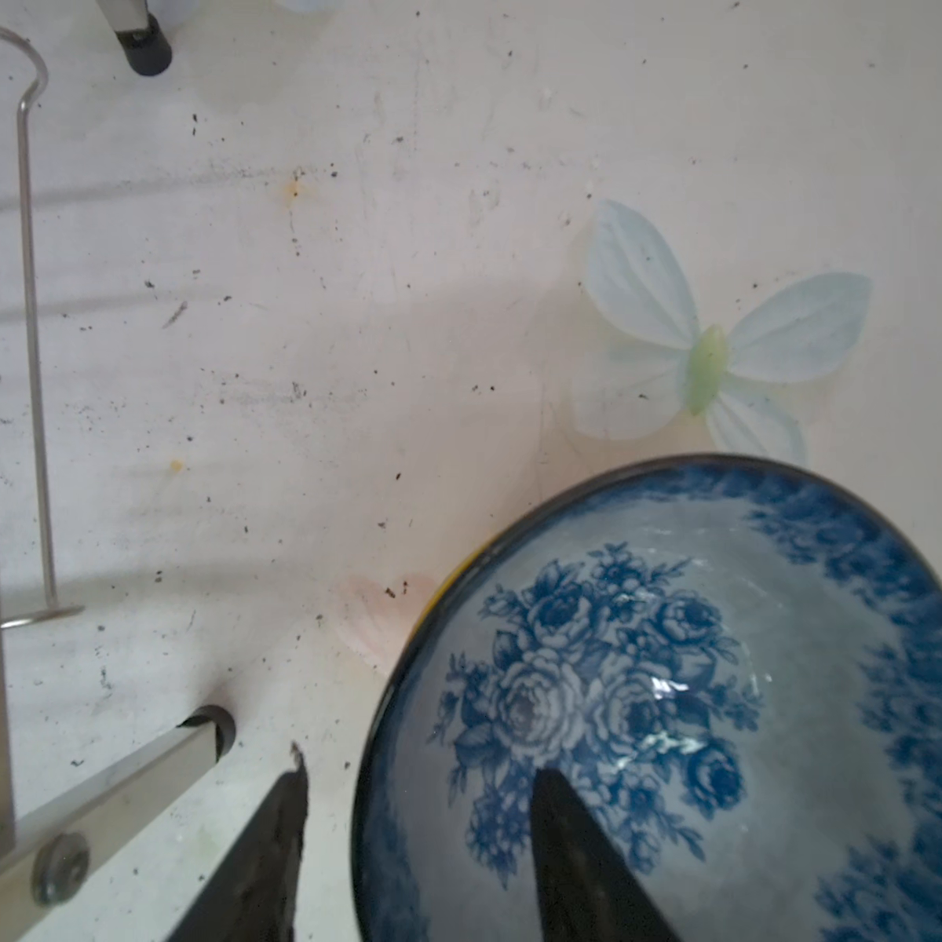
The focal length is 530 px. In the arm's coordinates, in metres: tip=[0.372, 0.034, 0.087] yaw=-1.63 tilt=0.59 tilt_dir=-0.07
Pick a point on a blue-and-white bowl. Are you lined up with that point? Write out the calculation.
Blue-and-white bowl: at (699, 692)
Spot straight below the gripper: (413, 795)
Gap right in the picture ≈ 0.076 m
Gap up in the picture ≈ 0.008 m
Picture right, in the arm's axes = (cos(yaw), sin(yaw)) = (cos(-1.63), sin(-1.63)) = (-0.059, -0.998)
Picture up, in the arm's axes = (-sin(yaw), cos(yaw)) = (0.998, -0.059)
Move = gap right * picture right + gap up * picture up = 0.076 * (-0.059, -0.998) + 0.008 * (0.998, -0.059) = (0.004, -0.076) m
Goal = tip + move = (0.372, 0.034) + (0.004, -0.076) = (0.376, -0.042) m
Distance to move = sqrt(0.004^2 + (-0.076)^2) = 0.076 m
Lined up (within 0.02 m)? 0.076 >= 0.02, so no
